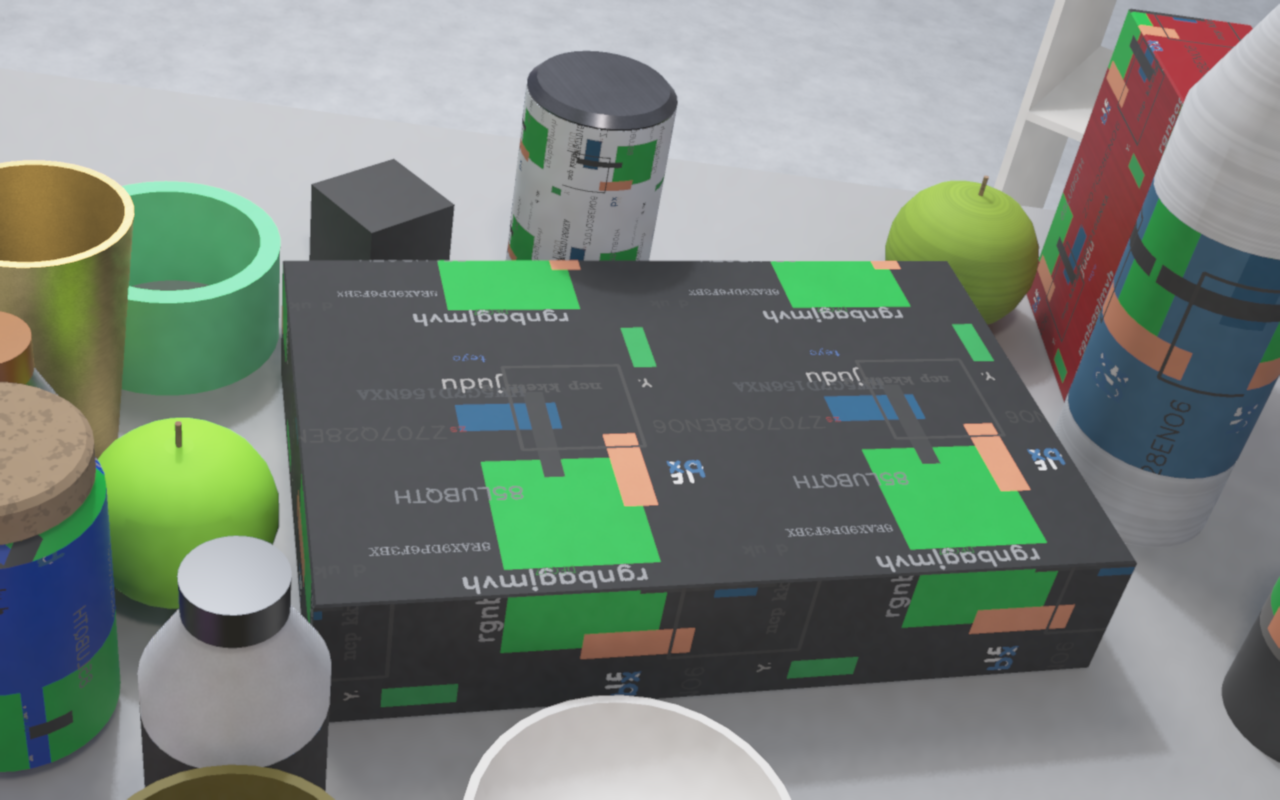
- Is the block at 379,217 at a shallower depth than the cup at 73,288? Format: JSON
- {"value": false}
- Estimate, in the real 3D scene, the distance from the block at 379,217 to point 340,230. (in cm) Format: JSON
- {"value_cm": 2.1}
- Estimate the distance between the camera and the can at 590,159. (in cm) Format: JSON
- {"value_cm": 68.6}
